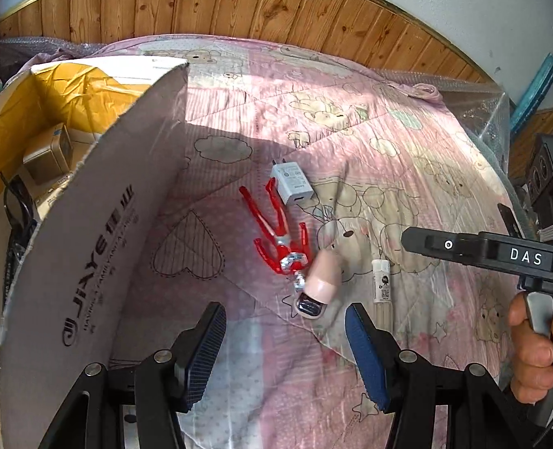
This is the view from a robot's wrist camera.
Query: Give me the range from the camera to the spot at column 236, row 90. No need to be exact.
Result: approximately 36 cm
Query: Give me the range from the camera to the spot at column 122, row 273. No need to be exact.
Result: approximately 16 cm
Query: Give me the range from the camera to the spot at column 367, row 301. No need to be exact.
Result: approximately 22 cm
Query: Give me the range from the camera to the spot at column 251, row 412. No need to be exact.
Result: approximately 15 cm
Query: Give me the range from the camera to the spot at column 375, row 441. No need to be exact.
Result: approximately 15 cm
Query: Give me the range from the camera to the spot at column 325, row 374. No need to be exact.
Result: approximately 18 cm
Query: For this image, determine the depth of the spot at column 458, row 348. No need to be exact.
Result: approximately 22 cm
